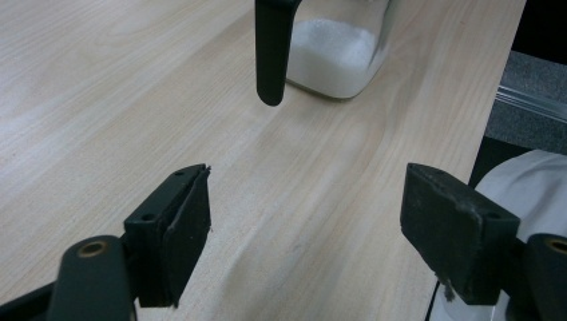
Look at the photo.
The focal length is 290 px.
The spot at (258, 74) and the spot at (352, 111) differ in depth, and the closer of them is the spot at (258, 74).
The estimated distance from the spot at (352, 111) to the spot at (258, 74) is sixty-nine millimetres.
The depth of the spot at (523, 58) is nine hundred sixty-five millimetres.
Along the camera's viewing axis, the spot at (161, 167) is one hundred fifty-seven millimetres out.
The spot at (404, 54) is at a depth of two hundred fifteen millimetres.
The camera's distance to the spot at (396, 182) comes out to one hundred fifty-five millimetres.
